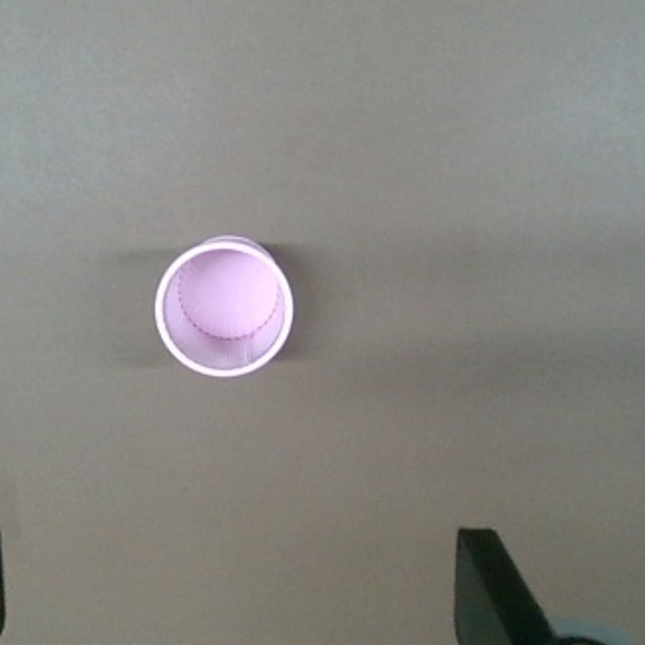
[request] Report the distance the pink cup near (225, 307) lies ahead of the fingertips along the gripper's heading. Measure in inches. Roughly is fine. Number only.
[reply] 17
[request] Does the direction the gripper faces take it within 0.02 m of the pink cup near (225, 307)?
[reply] No
